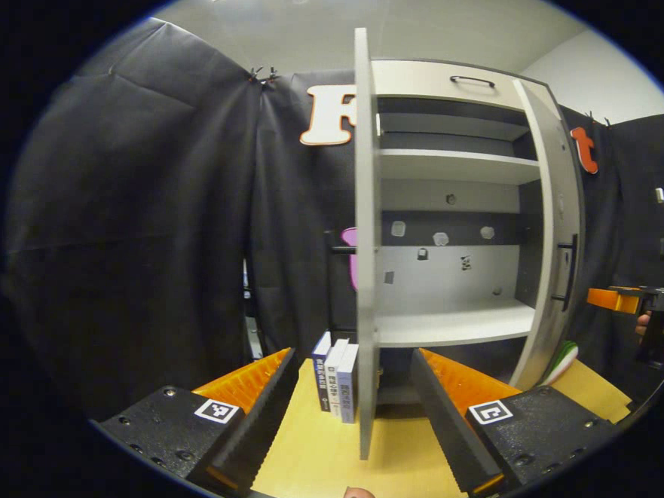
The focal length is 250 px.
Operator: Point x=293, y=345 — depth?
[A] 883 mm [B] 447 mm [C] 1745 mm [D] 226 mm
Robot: A
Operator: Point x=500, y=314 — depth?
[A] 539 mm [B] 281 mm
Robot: A
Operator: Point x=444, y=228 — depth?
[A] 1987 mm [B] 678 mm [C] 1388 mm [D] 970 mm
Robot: B
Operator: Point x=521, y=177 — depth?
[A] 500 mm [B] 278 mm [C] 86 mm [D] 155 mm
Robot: A
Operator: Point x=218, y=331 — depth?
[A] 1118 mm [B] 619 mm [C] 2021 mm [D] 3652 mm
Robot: B
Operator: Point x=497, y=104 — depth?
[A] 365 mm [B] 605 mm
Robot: A
